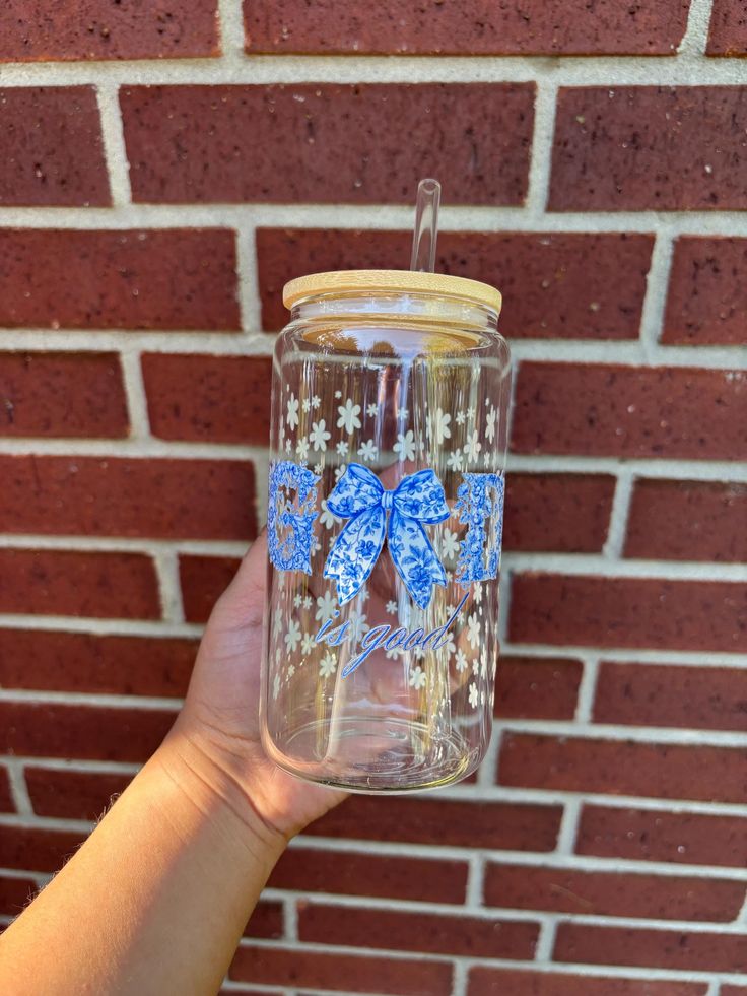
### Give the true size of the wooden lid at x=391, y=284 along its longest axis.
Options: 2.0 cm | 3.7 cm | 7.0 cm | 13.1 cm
7.0 cm

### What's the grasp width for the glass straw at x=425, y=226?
0.8 cm

